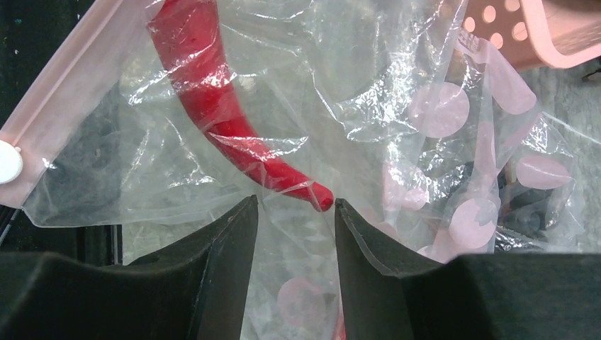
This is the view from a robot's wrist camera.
the red pepper near (193, 44) offset from fingertips along pointing direction - 22 millimetres
L/R of the red pepper near (193, 44) w.r.t. gripper - left
